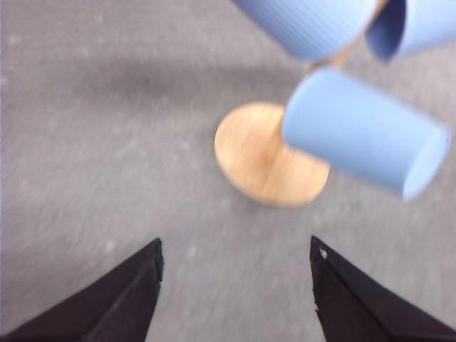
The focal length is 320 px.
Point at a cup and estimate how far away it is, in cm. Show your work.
Location: (340, 120)
Edge pixels: (291, 97), (437, 168)
Size in pixels = sqrt((437 - 291)**2 + (168 - 97)**2) = 162 px
Real size ~ 12.8 cm
Depth = focal length * real size / size in pixels = 320 * 12.8 / 162 = 25.3 cm
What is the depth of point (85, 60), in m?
0.420
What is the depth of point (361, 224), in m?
0.399
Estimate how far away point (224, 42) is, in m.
0.519
